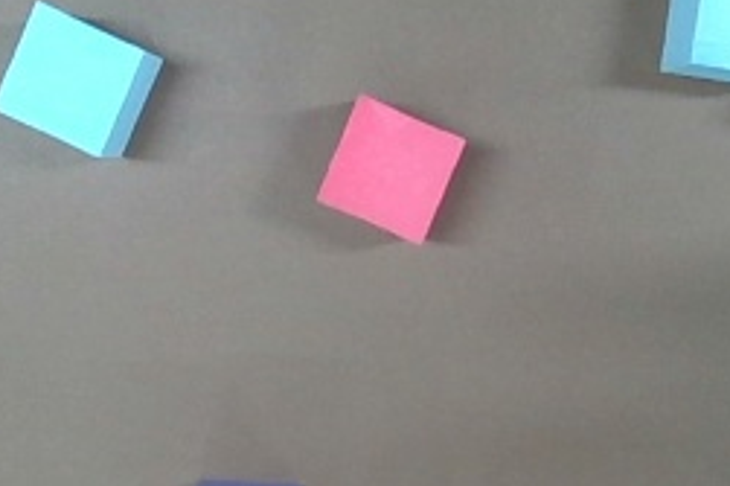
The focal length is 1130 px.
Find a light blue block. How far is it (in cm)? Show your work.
Position in the image: (77, 82)
Edges: (53, 135), (99, 31)
Span in pixels = √((99 - 53)² + (135 - 31)²) = 114 px
Actual span ≈ 5.7 cm
Depth = focal length · actual span / span in pixels = 1130 · 5.7 / 114 = 56.5 cm
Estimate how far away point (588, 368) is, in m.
0.650
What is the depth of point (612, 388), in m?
0.652
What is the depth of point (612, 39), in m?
0.627
